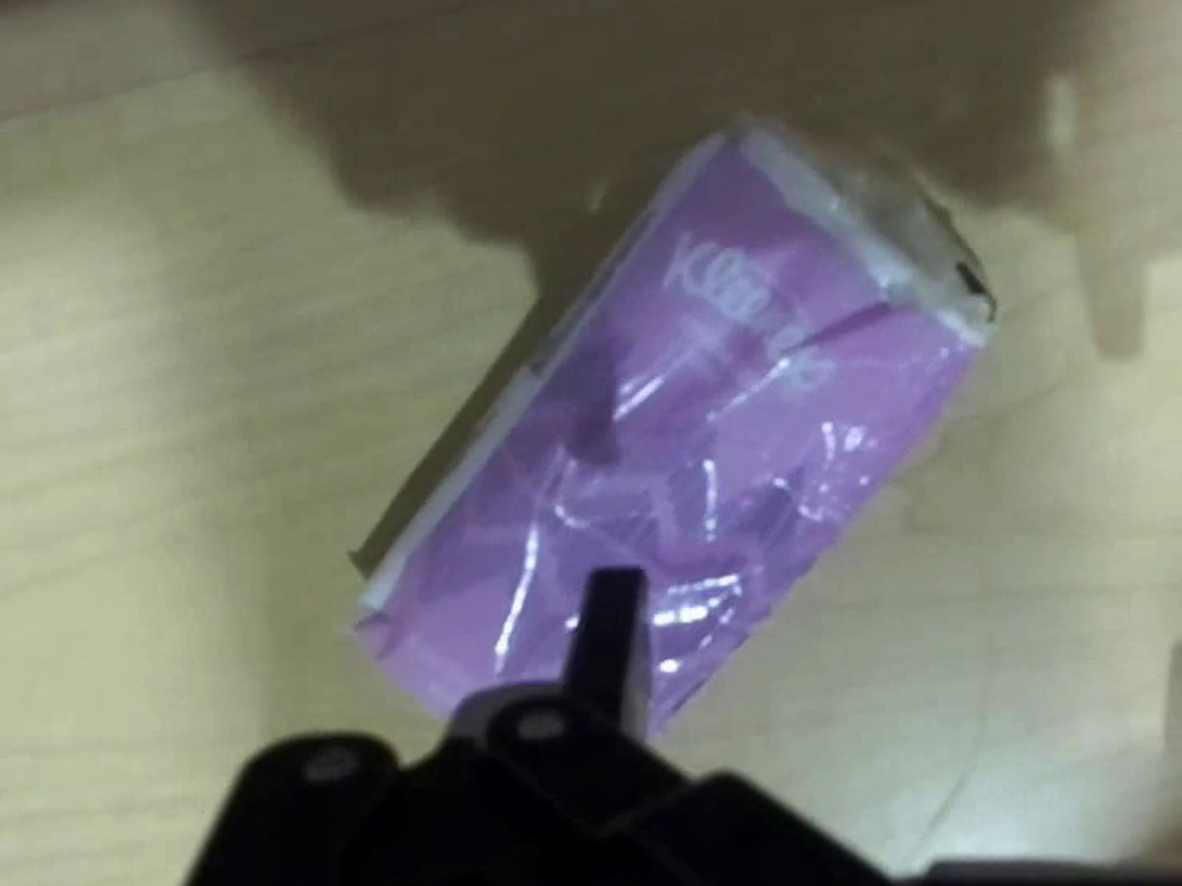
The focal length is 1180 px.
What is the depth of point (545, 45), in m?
0.199
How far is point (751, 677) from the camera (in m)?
0.222
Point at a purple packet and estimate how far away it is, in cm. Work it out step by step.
Pixel: (698, 414)
Edge pixels: (430, 710), (904, 178)
Span in the image = √((904 - 430)² + (710 - 178)²) = 713 px
Real span ≈ 12.3 cm
Distance from the camera = focal length · real span / span in the image = 1180 · 12.3 / 713 = 20.4 cm
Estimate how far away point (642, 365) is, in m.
0.190
